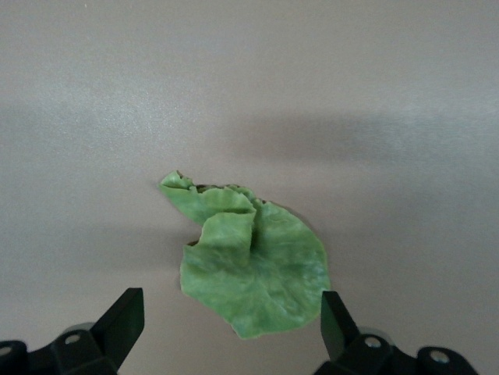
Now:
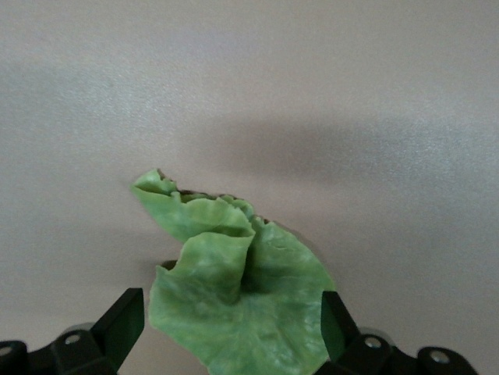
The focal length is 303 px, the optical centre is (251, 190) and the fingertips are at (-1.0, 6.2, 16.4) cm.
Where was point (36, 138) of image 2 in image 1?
[82, 157]
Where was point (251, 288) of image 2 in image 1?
[258, 254]
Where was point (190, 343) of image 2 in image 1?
[215, 304]
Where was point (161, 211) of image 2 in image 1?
[183, 202]
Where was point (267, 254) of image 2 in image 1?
[268, 226]
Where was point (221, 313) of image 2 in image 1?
[237, 277]
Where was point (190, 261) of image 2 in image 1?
[209, 236]
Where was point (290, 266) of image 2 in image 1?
[286, 233]
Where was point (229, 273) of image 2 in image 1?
[240, 243]
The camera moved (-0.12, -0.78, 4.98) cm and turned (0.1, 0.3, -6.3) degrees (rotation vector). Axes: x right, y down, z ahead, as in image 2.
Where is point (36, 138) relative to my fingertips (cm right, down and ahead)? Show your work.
In image 1: (82, 157)
Lens distortion: small
Corrected for the turn = (82, 157) rotated by (-0.1, -0.3, 6.3) degrees = (85, 139)
Shift in x = 85 - 36 = 49 px
Pixels from centre = 85 - 251 = -166 px
Depth = (focal length * move right - pixels from centre * move ahead) / shift = (303 * (-0.12) - (-166) * 4.98) / 49 = (-36.36 - (-826.68)) / 49 = 790.32 / 49 = 16.1 cm
Right of the camera: about -11.6 cm
Down from the camera: about -2.8 cm
Offset = (right, down, depth) - fingertips = (-11.6, -2.8, 16.1) - (-1.0, 6.2, 16.4) = (-10.6, -9.0, -0.3) cm
Is that point where the fingertips would close? no
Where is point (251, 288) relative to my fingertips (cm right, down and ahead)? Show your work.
In image 1: (258, 254)
Lens distortion: small
Corrected for the turn = (258, 254) rotated by (-0.1, -0.3, 6.3) degrees = (249, 255)
Shift in y = 255 - 288 = -33 px
Pixels from centre = 255 - 190 = 65 px
Depth = (focal length * move down - pixels from centre * move ahead) / shift = (303 * (-0.78) - 65 * 4.98) / (-33) = (-236.34 - 323.7) / (-33) = -560.04 / (-33) = 17.0 cm
Right of the camera = (x - centre x) * depth / focal length = (251 - 251) * 17.0 / 303 = 0.0 cm
Down from the camera = (y - centre y) * depth / focal length = (288 - 190) * 17.0 / 303 = 5.5 cm
Offset = (right, down, depth) - fingertips = (0.0, 5.5, 17.0) - (-1.0, 6.2, 16.4) = (1.0, -0.7, 0.6) cm
Is that point where the fingertips would close? maybe
